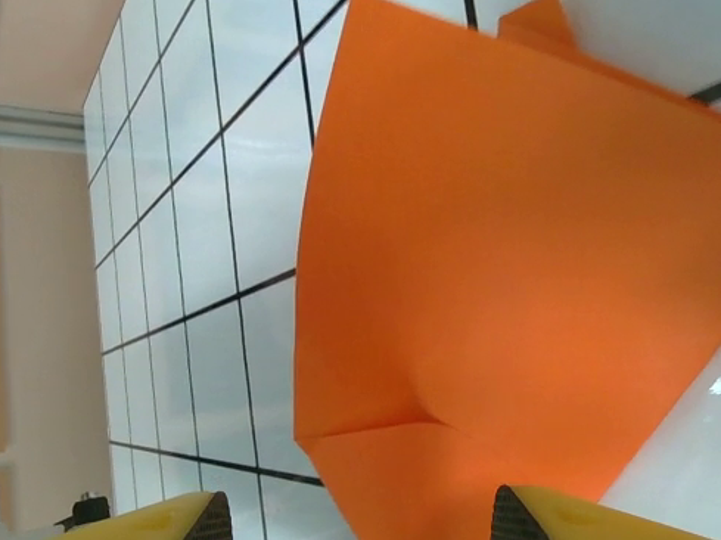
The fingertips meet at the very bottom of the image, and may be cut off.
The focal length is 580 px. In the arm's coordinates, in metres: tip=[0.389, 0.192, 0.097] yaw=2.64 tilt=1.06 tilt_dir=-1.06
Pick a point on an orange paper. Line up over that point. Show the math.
Orange paper: at (541, 235)
Going straight down, the gripper lands at: (653, 446)
Offset right in the picture ≈ -0.021 m
Offset up in the picture ≈ 0.052 m
Picture right, in the arm's axes = (cos(yaw), sin(yaw)) = (cos(2.64), sin(2.64)) = (-0.877, 0.481)
Picture up, in the arm's axes = (-sin(yaw), cos(yaw)) = (-0.481, -0.877)
Move = offset right · picture right + offset up · picture up = -0.021 · (-0.877, 0.481) + 0.052 · (-0.481, -0.877) = (-0.007, -0.056) m
Target = tip + move = (0.389, 0.192) + (-0.007, -0.056) = (0.382, 0.136) m
Length of the move = √((-0.007)² + (-0.056)²) = 0.056 m
Lined up before moving (within 0.02 m)? 0.056 ≥ 0.02, so no
